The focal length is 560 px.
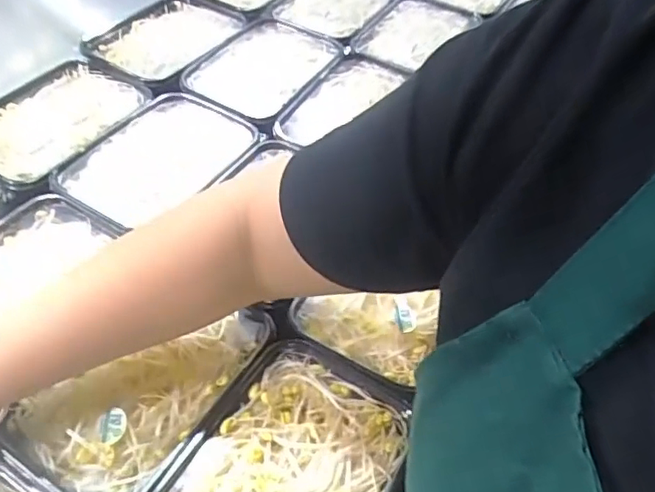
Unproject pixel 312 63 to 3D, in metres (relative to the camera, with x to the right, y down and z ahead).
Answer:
(-0.018, -0.213, 0.660)

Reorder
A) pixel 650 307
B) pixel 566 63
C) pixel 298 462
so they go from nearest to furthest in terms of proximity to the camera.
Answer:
pixel 650 307, pixel 566 63, pixel 298 462

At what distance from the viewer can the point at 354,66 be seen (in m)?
0.653

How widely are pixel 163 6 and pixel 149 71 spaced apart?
0.134 m

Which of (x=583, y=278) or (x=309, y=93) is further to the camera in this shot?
(x=309, y=93)

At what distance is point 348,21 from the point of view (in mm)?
728

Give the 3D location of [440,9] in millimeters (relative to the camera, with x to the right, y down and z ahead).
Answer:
(147, -310, 751)

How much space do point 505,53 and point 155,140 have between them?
0.412 metres

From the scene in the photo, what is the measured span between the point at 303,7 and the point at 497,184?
59.6cm

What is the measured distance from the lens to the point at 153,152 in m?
0.542

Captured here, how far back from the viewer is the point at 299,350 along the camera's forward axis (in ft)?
1.342

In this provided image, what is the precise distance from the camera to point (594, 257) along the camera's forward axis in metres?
0.192

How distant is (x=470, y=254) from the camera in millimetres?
231

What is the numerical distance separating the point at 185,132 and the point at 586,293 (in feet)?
1.497

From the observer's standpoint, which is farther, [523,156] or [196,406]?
[196,406]

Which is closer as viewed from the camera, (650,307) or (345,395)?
(650,307)

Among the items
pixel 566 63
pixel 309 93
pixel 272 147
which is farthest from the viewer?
pixel 309 93

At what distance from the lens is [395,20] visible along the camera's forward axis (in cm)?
73.8

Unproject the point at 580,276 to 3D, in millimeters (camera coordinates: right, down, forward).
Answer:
(86, 10, 195)

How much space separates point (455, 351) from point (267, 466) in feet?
0.584

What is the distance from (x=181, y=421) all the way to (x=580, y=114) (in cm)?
30.4

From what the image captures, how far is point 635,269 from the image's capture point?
0.181 meters

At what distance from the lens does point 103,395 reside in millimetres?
377
